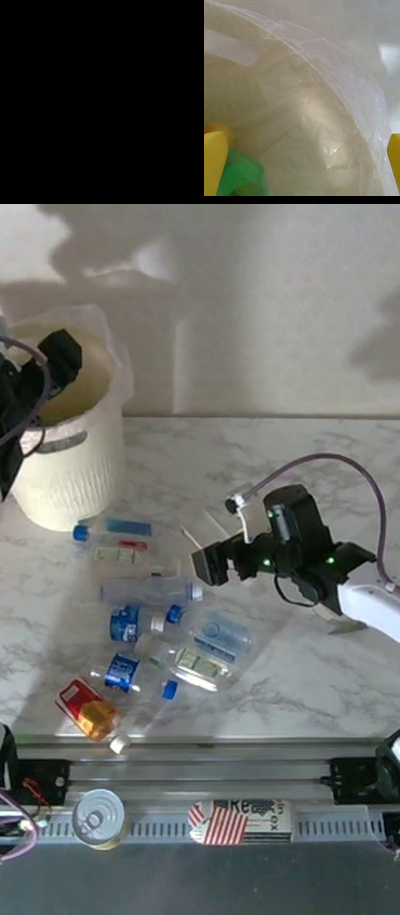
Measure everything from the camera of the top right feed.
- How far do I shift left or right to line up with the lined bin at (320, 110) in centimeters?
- 1.4 centimeters to the right
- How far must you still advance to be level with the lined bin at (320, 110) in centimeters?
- 10.2 centimeters
